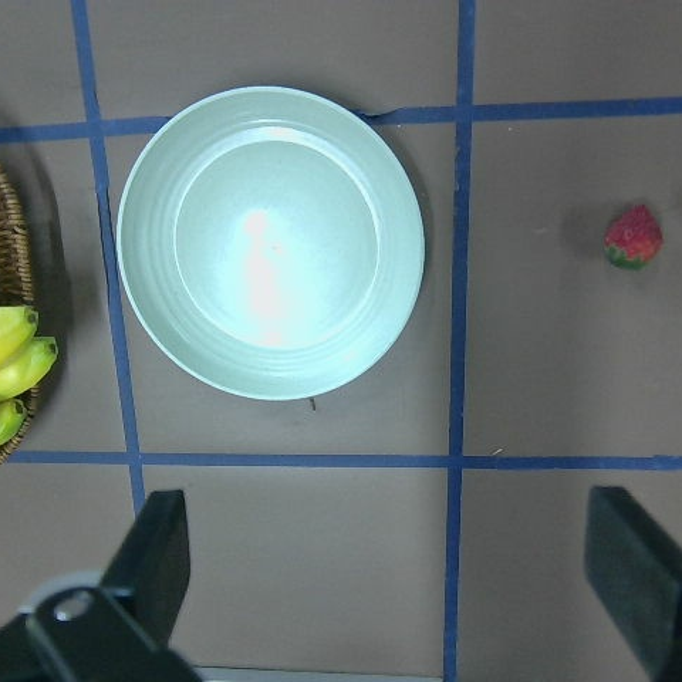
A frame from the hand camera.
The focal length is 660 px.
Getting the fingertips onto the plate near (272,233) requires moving 6.1 cm to the left, 4.9 cm up and 29.1 cm forward.
